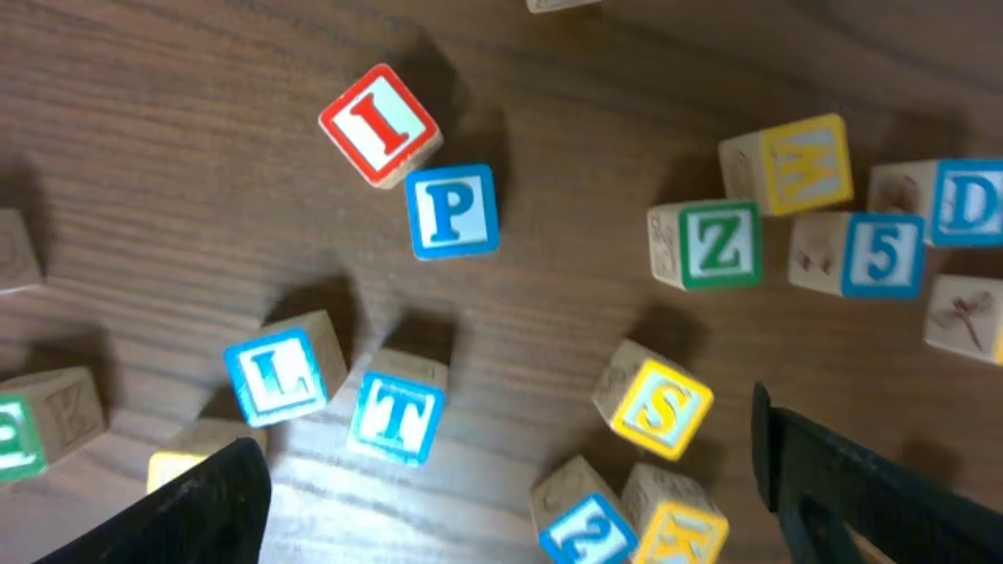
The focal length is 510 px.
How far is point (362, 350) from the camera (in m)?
0.210
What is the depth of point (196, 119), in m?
0.192
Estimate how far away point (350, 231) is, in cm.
20.2
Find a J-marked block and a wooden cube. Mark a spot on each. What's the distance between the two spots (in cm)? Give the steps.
J-marked block: at (287, 368), depth ~ 17.8 cm
Wooden cube: at (50, 404), depth ~ 18.5 cm
Gap in the image plane ~ 9.2 cm
Depth gap = 18.5 - 17.8 = 0.7 cm
Distance = sqrt(gap in the image plane**2 + depth gap**2) = sqrt(9.2**2 + 0.7**2) = 9.2 cm
